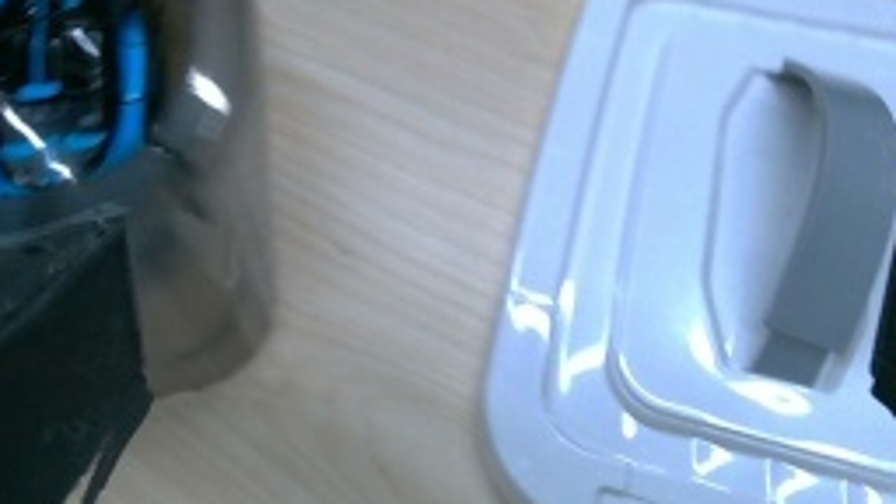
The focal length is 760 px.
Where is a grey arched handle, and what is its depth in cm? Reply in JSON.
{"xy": [845, 232], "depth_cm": 21.5}
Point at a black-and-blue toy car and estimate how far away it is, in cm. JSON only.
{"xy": [57, 92], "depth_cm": 25.0}
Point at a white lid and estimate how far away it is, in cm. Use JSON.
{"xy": [747, 481], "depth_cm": 22.1}
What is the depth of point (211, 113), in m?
0.132
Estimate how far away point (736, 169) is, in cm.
28.0
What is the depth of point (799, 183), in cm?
27.6
